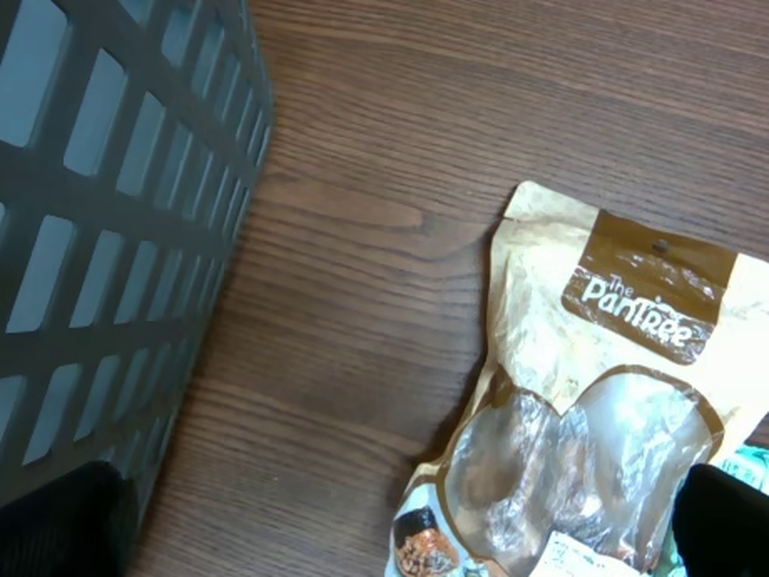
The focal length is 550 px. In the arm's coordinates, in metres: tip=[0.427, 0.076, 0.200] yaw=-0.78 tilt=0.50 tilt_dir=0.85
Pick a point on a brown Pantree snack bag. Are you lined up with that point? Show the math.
Brown Pantree snack bag: at (619, 418)
Going straight down, the gripper lands at: (395, 381)
Error right in the image ~ 0.109 m
Error up in the image ~ -0.013 m
Image right, in the arm's axes = (cos(yaw), sin(yaw)) = (cos(-0.78), sin(-0.78)) = (0.711, -0.703)
Image up, in the arm's axes = (-sin(yaw), cos(yaw)) = (0.703, 0.711)
Move = error right * image right + error up * image up = 0.109 * (0.711, -0.703) + (-0.013) * (0.703, 0.711) = (0.068, -0.086) m
Target = tip + move = (0.427, 0.076) + (0.068, -0.086) = (0.495, -0.010) m
Length of the move = sqrt(0.068**2 + (-0.086)**2) = 0.110 m
Lined up (within 0.02 m)? 0.110 >= 0.02, so no
